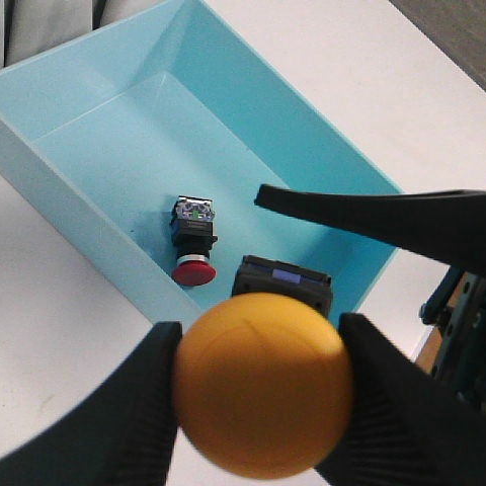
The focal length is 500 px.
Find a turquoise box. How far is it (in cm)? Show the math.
Location: (82, 152)
Edge pixels: (97, 268), (280, 77)
Size in pixels = √((280 − 97)² + (268 − 77)²) = 265 px
Real size ≈ 24.6 cm
Depth = focal length × real size / size in pixels = 500 × 24.6 / 265 = 46.4 cm
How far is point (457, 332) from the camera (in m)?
0.151
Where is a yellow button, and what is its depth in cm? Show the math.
Location: (264, 385)
Edge pixels: (173, 386), (351, 386)
Size in pixels = 351 − 173 = 178 px
Real size ≈ 3.6 cm
Depth = focal length × real size / size in pixels = 500 × 3.6 / 178 = 10.1 cm
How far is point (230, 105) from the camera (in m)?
0.540
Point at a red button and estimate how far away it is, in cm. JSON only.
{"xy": [194, 265], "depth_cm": 43.0}
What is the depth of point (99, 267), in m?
0.423
